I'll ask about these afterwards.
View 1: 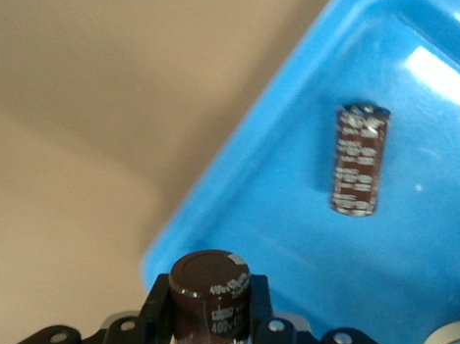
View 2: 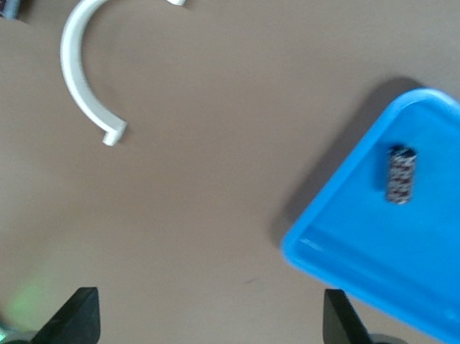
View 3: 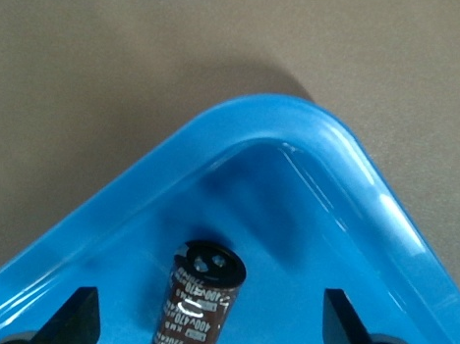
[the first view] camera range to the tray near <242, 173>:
23 centimetres.
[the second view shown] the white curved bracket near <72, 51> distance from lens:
40 centimetres.
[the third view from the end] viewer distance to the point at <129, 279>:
31 centimetres.
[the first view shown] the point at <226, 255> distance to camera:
15 centimetres.
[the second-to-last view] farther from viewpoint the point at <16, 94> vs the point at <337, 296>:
The point at <16, 94>.
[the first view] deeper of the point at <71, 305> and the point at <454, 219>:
The point at <71, 305>.
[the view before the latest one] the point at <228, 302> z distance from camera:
56 centimetres.
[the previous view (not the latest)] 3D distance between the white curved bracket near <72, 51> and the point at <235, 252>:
32 centimetres.
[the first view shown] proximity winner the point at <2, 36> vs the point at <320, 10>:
The point at <320, 10>.
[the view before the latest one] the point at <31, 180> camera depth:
50 centimetres.
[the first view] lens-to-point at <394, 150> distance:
23 centimetres.
